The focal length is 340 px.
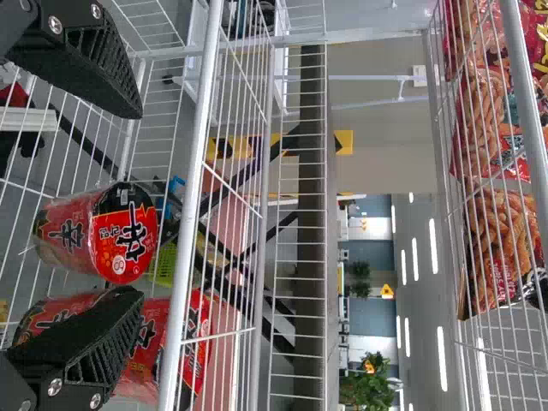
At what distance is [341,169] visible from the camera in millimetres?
1863

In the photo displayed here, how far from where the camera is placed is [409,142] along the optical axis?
5.215ft

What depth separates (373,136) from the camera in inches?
64.16

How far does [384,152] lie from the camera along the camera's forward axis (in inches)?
66.42

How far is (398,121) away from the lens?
1624mm

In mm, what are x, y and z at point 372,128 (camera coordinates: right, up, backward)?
(459, 365, -1643)

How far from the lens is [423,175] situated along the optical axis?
1884 millimetres

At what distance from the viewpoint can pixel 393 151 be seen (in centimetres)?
167.5

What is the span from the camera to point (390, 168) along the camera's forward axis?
182.3 cm

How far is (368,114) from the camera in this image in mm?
1671
